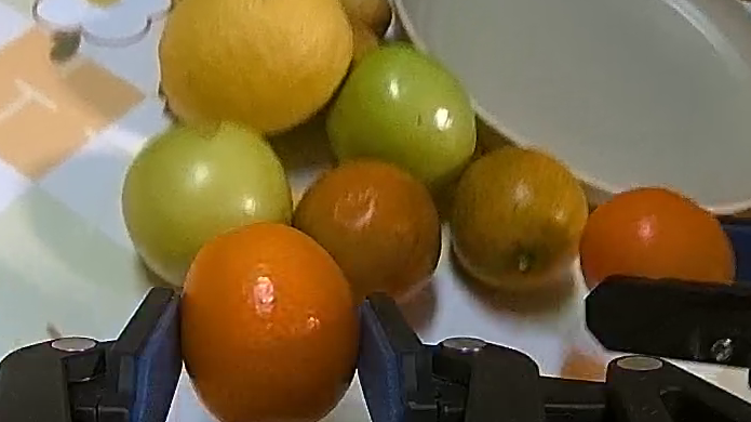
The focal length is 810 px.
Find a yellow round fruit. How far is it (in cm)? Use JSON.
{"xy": [257, 48], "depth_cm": 23.5}
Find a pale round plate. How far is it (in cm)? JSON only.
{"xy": [593, 48], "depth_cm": 33.7}
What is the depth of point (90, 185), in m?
0.250
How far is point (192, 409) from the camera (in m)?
0.204
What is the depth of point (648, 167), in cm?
29.1
